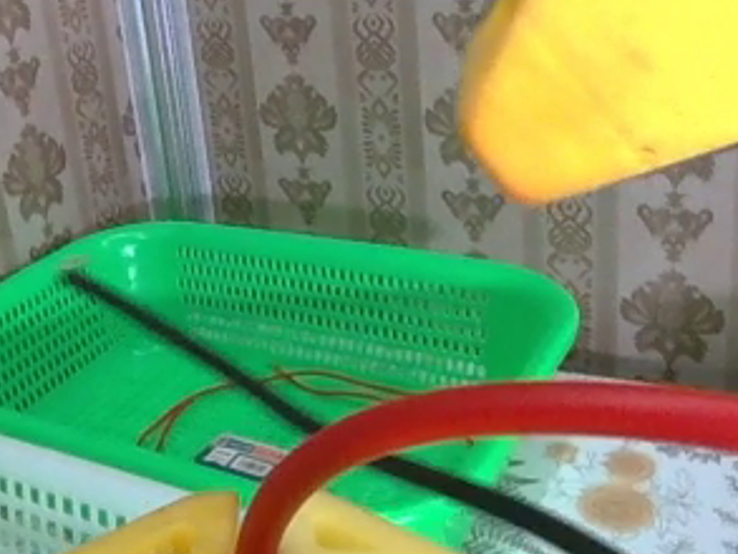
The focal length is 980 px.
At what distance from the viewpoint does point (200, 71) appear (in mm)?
796

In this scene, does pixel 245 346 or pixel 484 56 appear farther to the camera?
pixel 245 346

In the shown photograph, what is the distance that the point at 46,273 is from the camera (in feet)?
2.254

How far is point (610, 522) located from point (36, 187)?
1.451ft

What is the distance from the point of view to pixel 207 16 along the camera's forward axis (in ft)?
2.531

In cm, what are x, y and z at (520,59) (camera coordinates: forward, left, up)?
(13.7, -2.1, 3.0)

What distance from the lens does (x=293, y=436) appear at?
2.108 ft

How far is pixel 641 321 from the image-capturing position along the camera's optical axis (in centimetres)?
73.8

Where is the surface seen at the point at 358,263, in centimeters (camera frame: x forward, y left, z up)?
(67.2, 0.8, 1.0)

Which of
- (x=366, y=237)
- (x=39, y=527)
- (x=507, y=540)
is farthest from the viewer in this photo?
(x=366, y=237)

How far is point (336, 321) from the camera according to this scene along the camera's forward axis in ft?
2.287

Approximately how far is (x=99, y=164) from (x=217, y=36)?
0.141 m

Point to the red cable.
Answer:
(635, 424)

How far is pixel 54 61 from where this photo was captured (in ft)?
2.286

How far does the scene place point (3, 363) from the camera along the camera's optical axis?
647mm

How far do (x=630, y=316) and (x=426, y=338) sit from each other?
16.5 centimetres

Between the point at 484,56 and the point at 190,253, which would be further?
the point at 190,253

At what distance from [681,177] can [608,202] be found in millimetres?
52
